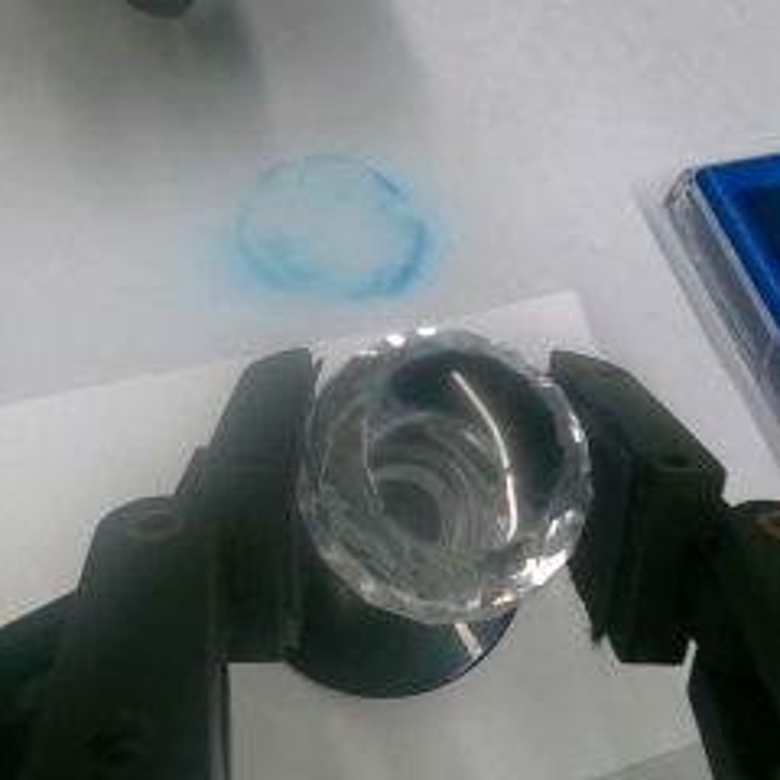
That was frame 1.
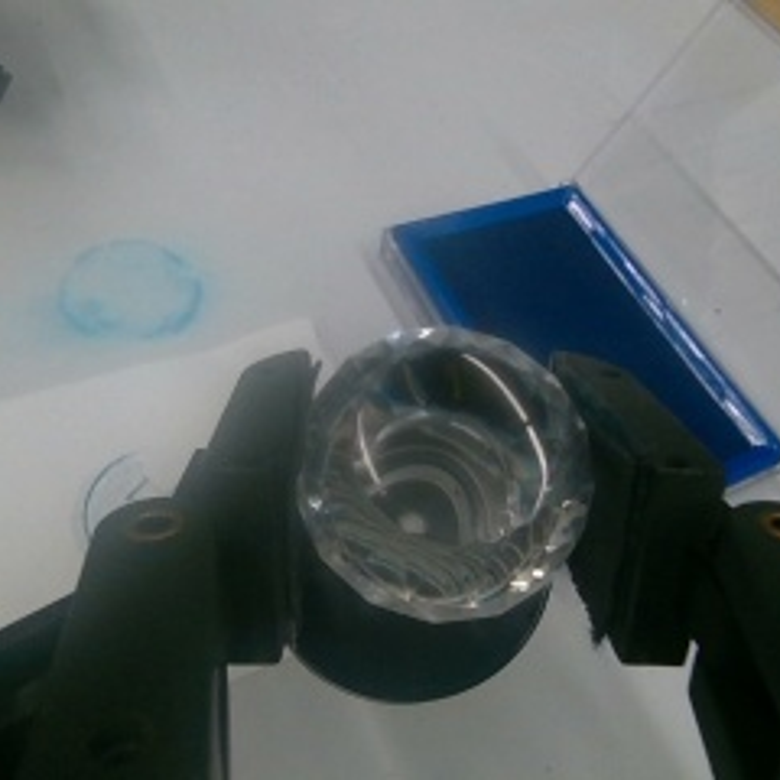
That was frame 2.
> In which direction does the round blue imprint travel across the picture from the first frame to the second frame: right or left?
left
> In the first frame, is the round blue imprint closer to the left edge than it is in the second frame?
no
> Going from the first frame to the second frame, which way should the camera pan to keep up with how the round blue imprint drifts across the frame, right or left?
left
